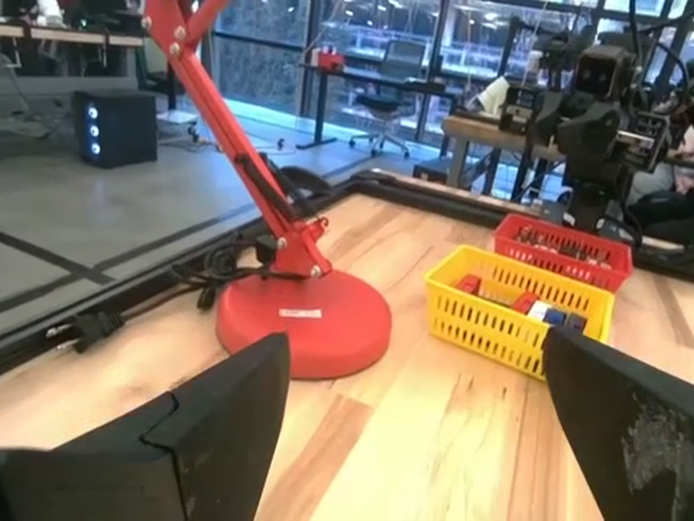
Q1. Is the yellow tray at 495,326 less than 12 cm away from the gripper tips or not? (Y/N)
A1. N.

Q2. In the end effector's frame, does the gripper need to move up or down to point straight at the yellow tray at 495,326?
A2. Down.

